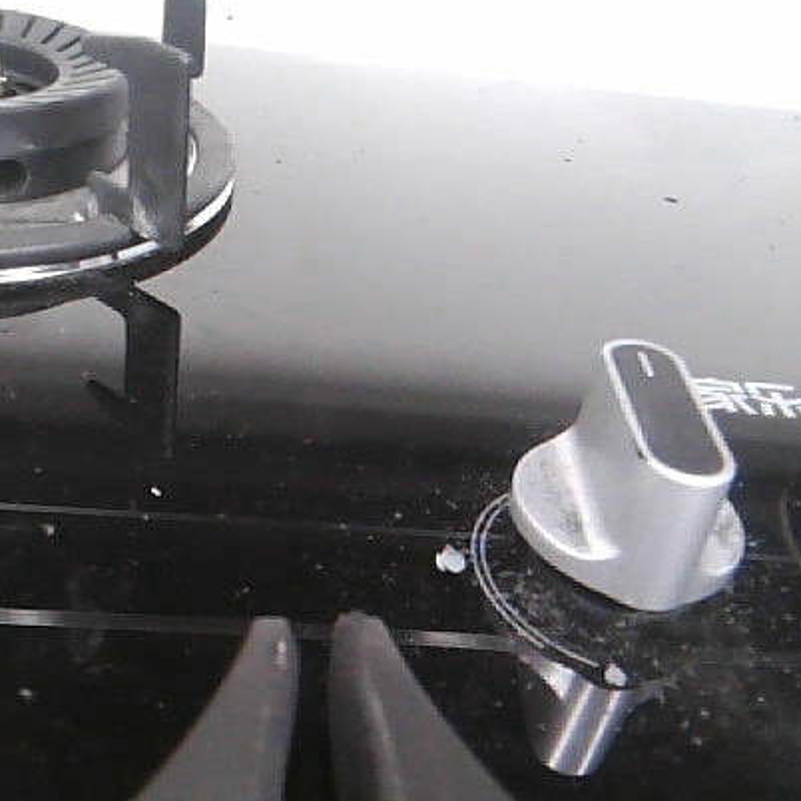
### Where does the silver knob seen at [622, 501] sit, left or right, with respect to the gripper?
right

### With 3 centimeters more along my pointing direction, would I still be short of the silver knob seen at [622, 501]? Write 1 for yes and 0 for no.
1

